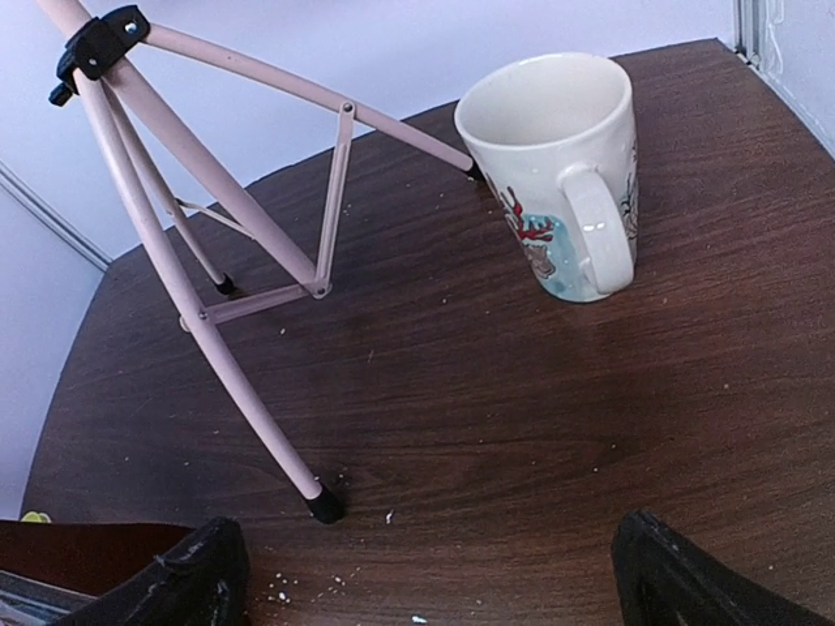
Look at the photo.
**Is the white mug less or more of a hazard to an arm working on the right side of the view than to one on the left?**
More.

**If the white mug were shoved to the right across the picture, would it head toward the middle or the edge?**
The edge.

